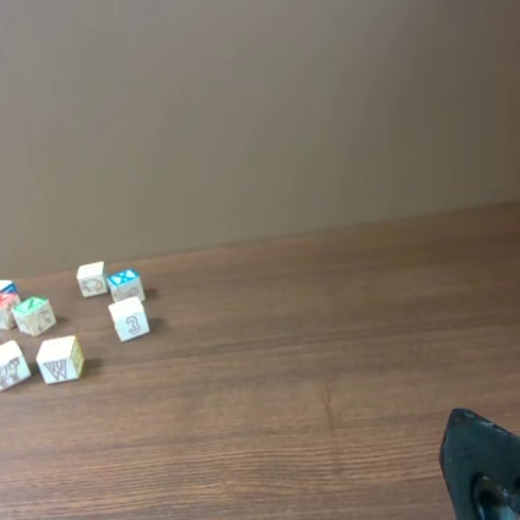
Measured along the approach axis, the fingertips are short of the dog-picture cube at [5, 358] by 27.1 centimeters.
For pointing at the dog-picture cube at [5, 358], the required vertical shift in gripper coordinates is down.
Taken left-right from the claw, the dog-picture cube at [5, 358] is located 19.2 centimeters left.
